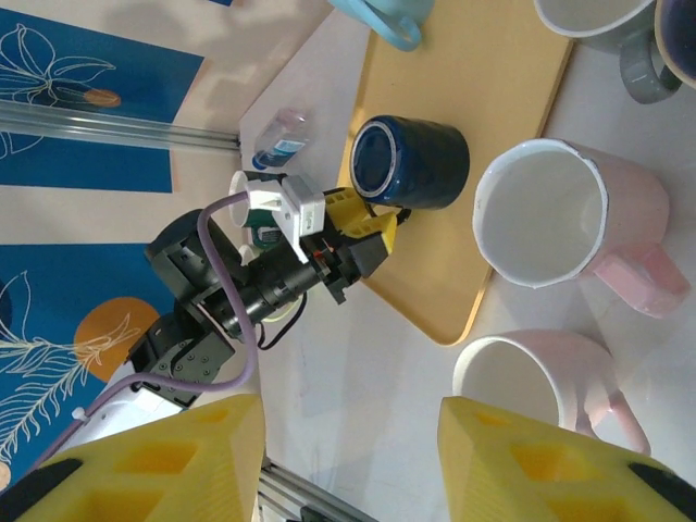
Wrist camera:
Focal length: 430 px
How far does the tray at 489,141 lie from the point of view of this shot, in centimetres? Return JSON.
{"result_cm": 39.1}

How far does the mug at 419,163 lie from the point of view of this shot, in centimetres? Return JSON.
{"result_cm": 37.9}

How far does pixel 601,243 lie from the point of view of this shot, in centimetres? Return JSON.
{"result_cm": 21.1}

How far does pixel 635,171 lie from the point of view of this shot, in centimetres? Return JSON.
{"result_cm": 24.6}

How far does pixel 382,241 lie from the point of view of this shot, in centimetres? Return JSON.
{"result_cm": 41.2}

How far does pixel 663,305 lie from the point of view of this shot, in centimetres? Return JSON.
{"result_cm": 20.6}

